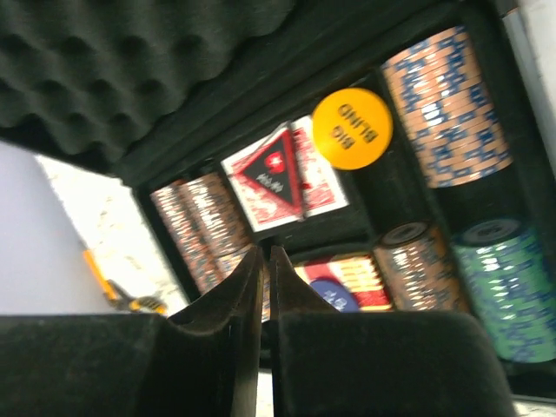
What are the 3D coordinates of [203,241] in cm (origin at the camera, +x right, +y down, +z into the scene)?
(-7.1, 2.8, 31.3)

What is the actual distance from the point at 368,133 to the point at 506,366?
0.501 ft

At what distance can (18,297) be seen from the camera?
0.533 metres

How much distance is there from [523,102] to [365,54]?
7.4 cm

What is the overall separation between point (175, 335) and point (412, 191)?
0.673 ft

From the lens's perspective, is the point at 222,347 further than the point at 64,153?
No

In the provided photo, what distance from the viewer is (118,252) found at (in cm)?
51.2

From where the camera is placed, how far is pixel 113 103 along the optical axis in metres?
0.246

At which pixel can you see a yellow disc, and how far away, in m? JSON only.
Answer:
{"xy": [352, 128], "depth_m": 0.207}

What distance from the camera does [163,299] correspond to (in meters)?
0.482

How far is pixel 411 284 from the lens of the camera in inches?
7.75

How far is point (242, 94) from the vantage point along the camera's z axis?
0.202 m

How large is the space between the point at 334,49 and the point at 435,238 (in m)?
0.117

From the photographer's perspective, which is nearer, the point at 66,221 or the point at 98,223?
the point at 98,223

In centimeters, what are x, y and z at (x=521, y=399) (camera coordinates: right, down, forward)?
(12.9, 10.1, 18.0)

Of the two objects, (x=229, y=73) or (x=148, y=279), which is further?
(x=148, y=279)

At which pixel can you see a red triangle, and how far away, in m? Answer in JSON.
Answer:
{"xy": [277, 168], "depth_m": 0.239}

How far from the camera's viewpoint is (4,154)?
22.56 inches

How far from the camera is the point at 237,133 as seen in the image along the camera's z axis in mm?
240
